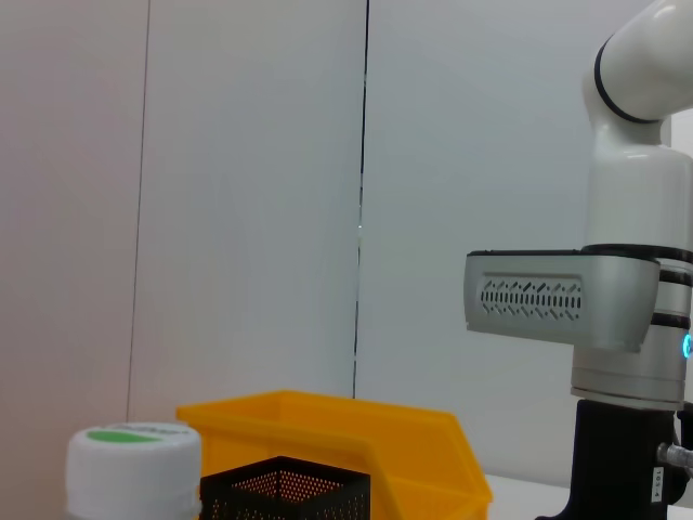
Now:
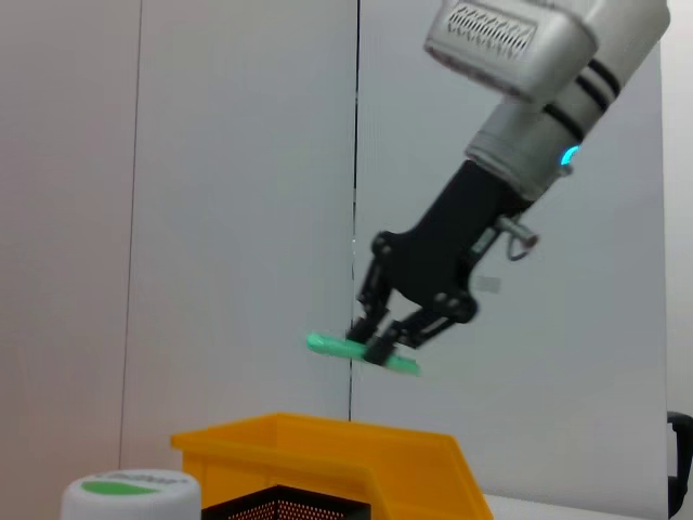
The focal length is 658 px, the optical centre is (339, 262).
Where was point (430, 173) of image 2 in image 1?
[438, 156]
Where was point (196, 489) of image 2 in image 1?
[197, 440]
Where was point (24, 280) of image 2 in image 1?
[34, 251]
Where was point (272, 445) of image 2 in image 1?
[276, 420]
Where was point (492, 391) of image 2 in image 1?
[495, 373]
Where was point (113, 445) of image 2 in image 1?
[120, 417]
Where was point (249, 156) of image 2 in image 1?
[258, 135]
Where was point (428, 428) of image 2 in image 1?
[431, 409]
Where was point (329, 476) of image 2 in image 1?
[331, 448]
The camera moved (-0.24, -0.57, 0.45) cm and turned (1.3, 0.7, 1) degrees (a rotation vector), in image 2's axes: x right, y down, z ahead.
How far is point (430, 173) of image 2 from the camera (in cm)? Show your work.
Same point in image 1: (438, 156)
Lens distortion: small
Without the rotation = (438, 156) rotated by (-1.3, -0.7, -1) degrees = (428, 170)
Shift in y = 170 − 173 = -3 px, too small to triangulate
Estimated depth ≈ 91.7 cm
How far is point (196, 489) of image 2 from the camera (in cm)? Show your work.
Same point in image 1: (197, 440)
Lens distortion: small
Without the rotation = (197, 440) rotated by (-1.3, -0.7, -1) degrees = (191, 459)
Shift in y = 459 − 489 = -30 px
Pixels from centre = 459 − 262 = 197 px
Depth = (focal length × move down − pixels from centre × move ahead) / shift = (658 × (-0.57) − 197 × 0.45) / (-30) = (-375.06 − 88.65) / (-30) = -463.71 / (-30) = 15.5 cm
